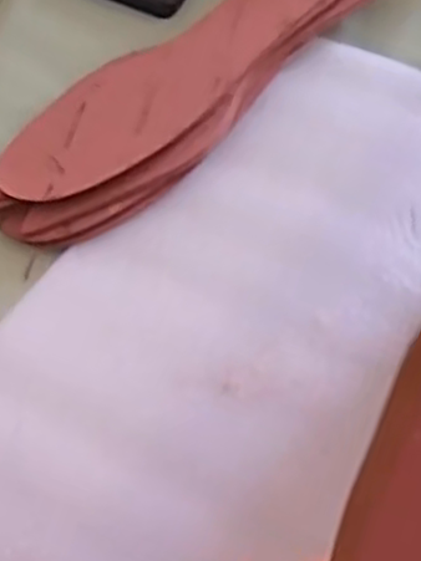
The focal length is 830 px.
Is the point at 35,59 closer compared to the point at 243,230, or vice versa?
the point at 243,230

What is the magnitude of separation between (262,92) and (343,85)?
4.7 cm

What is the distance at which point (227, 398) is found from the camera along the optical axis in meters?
0.37

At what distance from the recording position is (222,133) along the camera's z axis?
452mm

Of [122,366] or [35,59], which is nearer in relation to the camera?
[122,366]

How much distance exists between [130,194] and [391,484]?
0.25 meters

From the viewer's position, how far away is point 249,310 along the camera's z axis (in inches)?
15.61

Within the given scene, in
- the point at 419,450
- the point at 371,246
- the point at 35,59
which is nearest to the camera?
the point at 419,450

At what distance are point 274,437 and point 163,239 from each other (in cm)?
12.0

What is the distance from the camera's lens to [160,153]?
1.438ft

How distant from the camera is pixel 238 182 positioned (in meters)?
0.44

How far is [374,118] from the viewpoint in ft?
1.53

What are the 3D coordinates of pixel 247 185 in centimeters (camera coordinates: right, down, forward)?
(1.9, -4.8, 43.9)

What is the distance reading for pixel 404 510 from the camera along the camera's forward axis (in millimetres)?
222

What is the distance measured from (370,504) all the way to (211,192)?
0.24 m

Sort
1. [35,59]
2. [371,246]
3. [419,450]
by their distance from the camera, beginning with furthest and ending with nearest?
[35,59] → [371,246] → [419,450]

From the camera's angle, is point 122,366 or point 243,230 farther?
point 243,230

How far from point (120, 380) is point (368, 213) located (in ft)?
0.51

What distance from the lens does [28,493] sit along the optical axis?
0.35 metres

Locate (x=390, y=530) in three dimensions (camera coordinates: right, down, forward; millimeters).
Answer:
(50, 70, 224)

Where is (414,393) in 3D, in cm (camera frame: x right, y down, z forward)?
(5.5, 3.1, 22.1)

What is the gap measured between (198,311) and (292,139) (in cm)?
11.9

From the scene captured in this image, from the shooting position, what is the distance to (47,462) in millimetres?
357
